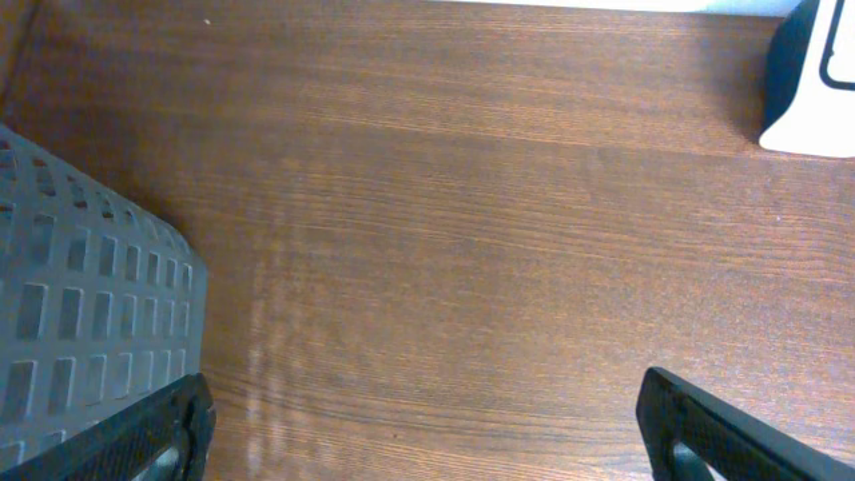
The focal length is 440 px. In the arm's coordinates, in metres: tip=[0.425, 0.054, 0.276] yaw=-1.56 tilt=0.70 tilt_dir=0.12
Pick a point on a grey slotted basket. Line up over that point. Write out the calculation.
Grey slotted basket: pixel (102, 269)
Going straight down, the gripper lands at: (455, 360)
Offset right in the image ≈ -0.209 m
Offset up in the image ≈ 0.053 m
Image right, in the arm's axes = (cos(yaw), sin(yaw)) = (cos(-1.56), sin(-1.56)) = (0.011, -1.000)
Image up, in the arm's axes = (-sin(yaw), cos(yaw)) = (1.000, 0.011)
Move = offset right * image right + offset up * image up = -0.209 * (0.011, -1.000) + 0.053 * (1.000, 0.011) = (0.051, 0.210) m
Goal = tip + move = (0.425, 0.054) + (0.051, 0.210) = (0.476, 0.264) m
Distance to move = sqrt(0.051^2 + 0.210^2) = 0.216 m
Lined up before the move (within 0.02 m)? 0.216 >= 0.02, so no
